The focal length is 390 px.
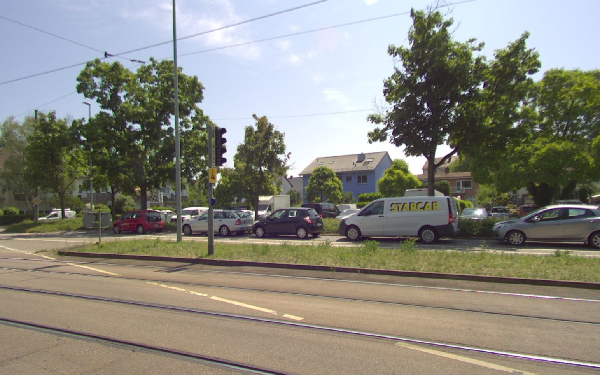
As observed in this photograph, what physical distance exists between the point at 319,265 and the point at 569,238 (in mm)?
10296

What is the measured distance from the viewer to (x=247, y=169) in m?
23.6

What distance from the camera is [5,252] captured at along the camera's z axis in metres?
14.0

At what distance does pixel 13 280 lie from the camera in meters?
8.20

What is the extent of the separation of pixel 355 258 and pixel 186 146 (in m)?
22.9

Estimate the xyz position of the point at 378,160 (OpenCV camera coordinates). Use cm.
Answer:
(1199, -406, 6109)

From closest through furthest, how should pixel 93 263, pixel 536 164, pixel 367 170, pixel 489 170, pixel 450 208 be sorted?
pixel 93 263 < pixel 450 208 < pixel 536 164 < pixel 489 170 < pixel 367 170

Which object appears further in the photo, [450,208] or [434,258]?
[450,208]

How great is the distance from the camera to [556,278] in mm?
7243

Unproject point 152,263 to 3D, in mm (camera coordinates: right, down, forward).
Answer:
(-4069, 2030, 10394)

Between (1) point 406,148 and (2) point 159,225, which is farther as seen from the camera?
(2) point 159,225

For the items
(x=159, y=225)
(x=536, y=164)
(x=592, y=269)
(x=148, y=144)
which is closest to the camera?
(x=592, y=269)

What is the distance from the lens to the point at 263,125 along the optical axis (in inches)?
930

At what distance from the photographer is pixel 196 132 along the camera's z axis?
26504 mm

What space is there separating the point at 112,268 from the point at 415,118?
46.0ft

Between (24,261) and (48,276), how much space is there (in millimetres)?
3963

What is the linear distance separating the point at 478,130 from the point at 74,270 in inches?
648

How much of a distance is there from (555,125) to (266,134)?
35375 millimetres

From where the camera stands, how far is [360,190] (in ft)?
195

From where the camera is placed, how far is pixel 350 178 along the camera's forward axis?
199 feet

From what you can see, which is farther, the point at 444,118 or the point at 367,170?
the point at 367,170

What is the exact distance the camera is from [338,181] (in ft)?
161

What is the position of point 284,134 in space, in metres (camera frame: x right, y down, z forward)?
(-0.98, -3.04, 23.14)
